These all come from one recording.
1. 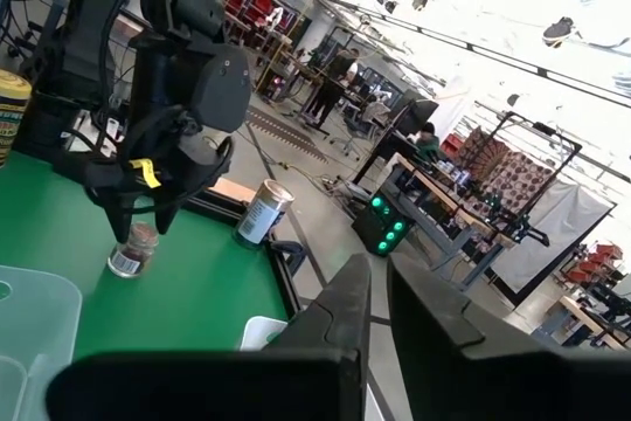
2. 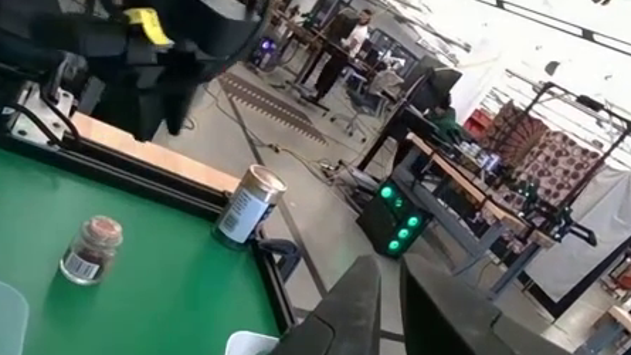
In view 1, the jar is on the left.
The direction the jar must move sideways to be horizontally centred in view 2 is right.
